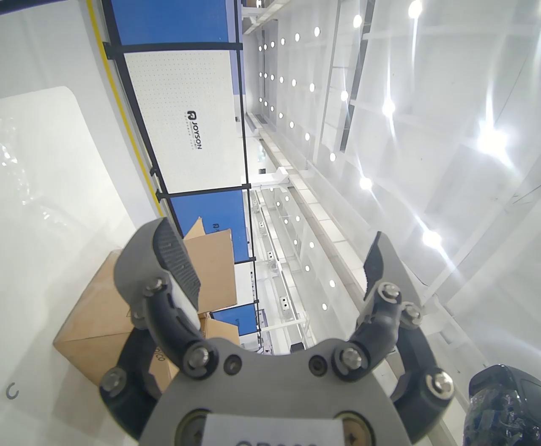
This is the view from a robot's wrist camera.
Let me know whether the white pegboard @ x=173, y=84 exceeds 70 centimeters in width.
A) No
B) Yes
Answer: B)
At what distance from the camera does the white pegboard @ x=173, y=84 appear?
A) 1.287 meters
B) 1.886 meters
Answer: B)
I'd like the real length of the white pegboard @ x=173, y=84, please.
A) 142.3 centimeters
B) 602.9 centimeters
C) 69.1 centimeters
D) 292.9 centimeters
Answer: A)
